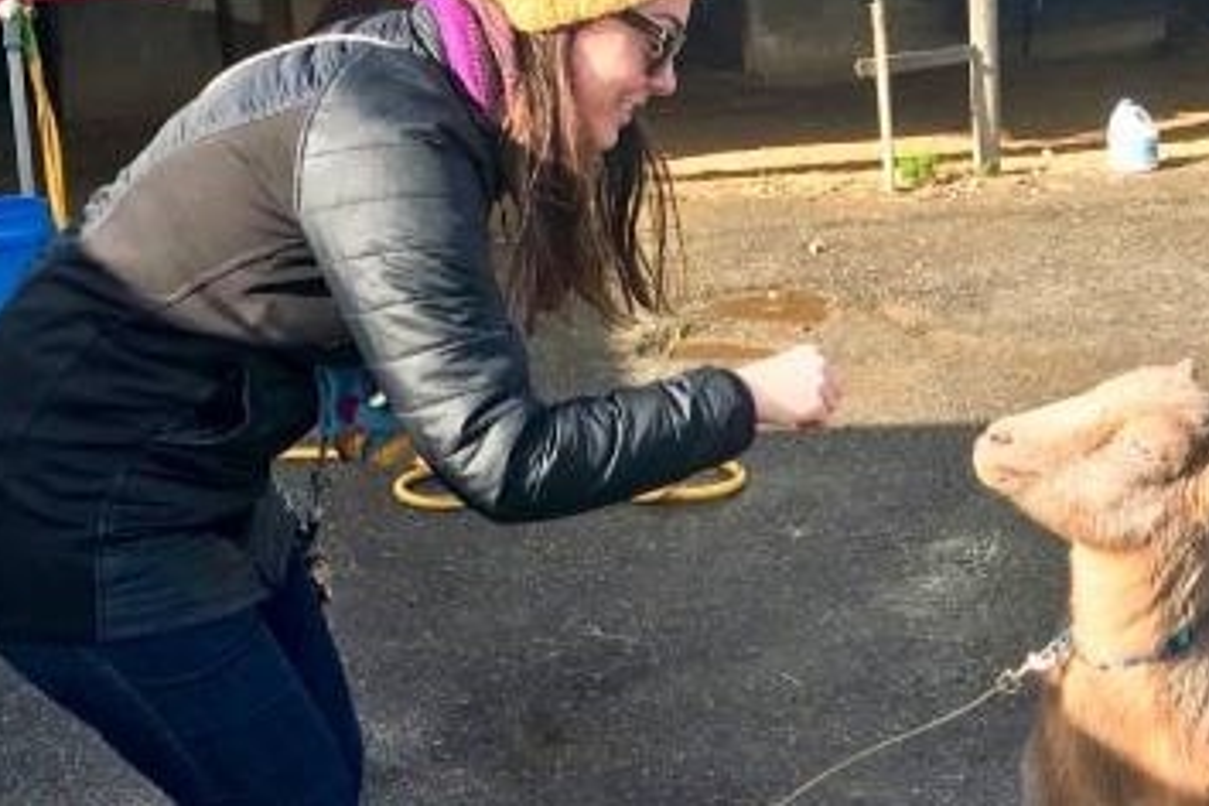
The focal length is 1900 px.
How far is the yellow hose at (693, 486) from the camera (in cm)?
588.7
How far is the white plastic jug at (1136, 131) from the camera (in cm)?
1003.1
